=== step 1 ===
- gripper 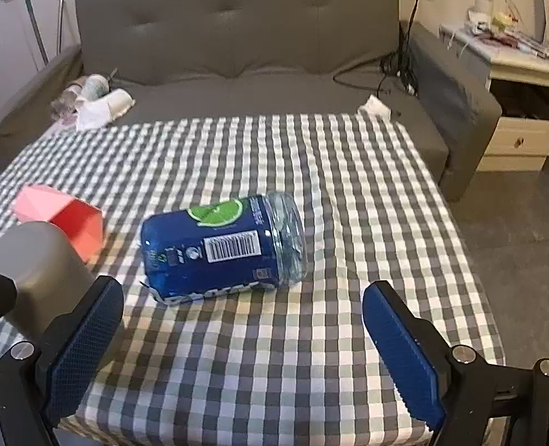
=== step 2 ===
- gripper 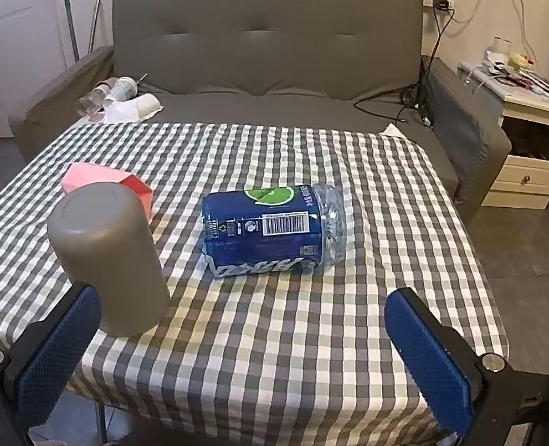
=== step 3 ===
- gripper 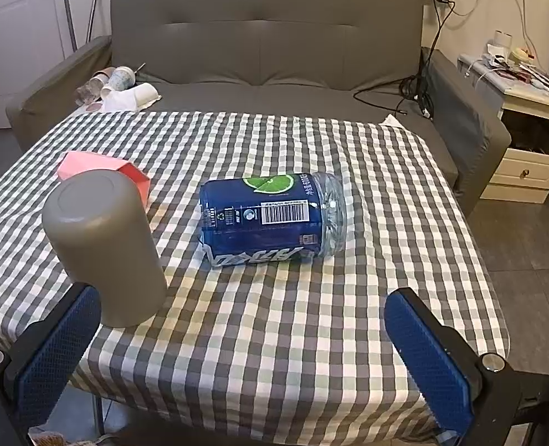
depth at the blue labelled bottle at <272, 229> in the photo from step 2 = 250 mm
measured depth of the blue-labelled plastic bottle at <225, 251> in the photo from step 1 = 216 mm
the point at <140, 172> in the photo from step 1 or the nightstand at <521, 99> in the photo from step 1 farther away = the nightstand at <521, 99> in the photo from step 1
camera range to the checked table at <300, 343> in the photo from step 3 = 232 mm
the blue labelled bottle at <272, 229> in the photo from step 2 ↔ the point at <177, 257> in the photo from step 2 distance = 102 mm
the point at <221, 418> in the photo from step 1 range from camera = 188 mm
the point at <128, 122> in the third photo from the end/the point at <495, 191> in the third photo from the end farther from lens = the point at <495, 191> in the third photo from the end
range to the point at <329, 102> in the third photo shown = 1008 mm
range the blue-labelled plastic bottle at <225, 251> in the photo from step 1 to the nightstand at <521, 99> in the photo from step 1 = 1354 mm
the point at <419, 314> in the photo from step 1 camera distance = 238 mm
